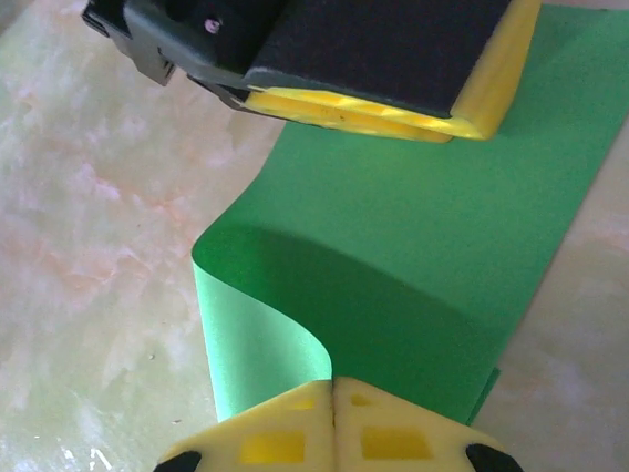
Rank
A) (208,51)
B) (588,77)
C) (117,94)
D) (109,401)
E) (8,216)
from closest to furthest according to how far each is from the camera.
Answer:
(208,51), (588,77), (109,401), (117,94), (8,216)

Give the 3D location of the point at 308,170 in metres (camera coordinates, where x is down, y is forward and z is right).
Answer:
(-0.023, 0.149, -0.002)

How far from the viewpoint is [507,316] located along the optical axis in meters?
0.111

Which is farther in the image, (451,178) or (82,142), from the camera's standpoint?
(82,142)

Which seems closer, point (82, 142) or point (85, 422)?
point (85, 422)

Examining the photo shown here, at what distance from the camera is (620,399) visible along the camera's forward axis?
0.318 feet

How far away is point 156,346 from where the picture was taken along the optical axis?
16.4cm

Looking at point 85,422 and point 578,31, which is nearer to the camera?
point 578,31

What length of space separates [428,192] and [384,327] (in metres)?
0.042

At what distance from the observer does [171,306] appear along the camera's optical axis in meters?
0.164

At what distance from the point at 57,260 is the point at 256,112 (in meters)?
0.133

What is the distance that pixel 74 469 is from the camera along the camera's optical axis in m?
0.169

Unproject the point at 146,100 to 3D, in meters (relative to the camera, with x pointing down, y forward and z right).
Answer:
(-0.062, 0.197, -0.077)

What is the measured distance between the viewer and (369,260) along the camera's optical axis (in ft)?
0.431

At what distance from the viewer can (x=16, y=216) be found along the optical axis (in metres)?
0.226

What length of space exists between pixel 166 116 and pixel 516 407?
0.170m

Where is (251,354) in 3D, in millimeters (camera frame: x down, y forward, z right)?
(33, 121, -17)

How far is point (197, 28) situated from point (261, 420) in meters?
0.066

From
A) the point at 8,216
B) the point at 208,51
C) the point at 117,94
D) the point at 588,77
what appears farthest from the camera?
the point at 8,216

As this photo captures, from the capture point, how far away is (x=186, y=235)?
6.62 inches

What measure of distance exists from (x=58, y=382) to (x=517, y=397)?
0.587 ft

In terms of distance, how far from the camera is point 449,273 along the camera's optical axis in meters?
0.120
